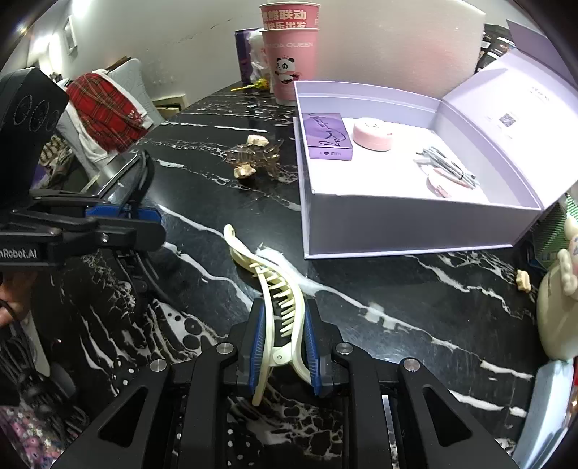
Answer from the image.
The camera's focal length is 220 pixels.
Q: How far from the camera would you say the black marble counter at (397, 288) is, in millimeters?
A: 134 mm
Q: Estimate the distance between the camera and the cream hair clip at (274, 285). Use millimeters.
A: 130 mm
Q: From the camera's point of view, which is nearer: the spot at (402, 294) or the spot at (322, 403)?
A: The spot at (322, 403)
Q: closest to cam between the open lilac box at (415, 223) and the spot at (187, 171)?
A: The open lilac box at (415, 223)
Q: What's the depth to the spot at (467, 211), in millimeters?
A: 105 mm
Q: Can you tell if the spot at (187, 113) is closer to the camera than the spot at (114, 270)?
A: No
